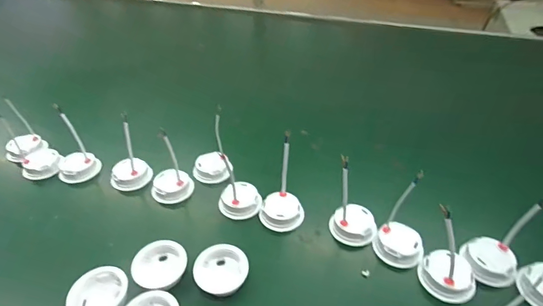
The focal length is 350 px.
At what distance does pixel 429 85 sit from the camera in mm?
1455

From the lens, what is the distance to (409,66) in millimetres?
1539

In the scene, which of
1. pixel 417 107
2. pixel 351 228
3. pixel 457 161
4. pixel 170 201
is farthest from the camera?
pixel 417 107

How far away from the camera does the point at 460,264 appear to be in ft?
1.659

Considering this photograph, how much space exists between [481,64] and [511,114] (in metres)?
0.236

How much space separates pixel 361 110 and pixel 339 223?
50.52 inches

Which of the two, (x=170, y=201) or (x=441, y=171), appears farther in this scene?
(x=441, y=171)

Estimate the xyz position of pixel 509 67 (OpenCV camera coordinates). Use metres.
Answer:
(0.799, -0.286, 1.188)

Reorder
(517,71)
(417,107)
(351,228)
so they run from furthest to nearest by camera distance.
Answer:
(417,107)
(517,71)
(351,228)

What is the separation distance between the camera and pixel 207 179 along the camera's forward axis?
0.645 metres

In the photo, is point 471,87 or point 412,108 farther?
point 412,108

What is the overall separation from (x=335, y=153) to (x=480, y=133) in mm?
685

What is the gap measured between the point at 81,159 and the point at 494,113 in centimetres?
125.1

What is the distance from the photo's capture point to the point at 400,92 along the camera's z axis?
61.84 inches

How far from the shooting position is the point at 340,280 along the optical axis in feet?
1.845

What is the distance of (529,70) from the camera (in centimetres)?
112.9

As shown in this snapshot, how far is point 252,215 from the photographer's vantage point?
59.3 cm

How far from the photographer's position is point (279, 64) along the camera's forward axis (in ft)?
6.684

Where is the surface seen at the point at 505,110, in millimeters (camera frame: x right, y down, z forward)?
(776, -143, 1176)

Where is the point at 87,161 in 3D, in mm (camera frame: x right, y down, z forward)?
(-345, 15, 664)

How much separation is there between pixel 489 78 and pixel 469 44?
167mm

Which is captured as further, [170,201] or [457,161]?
[457,161]

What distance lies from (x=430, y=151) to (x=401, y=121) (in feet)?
0.689
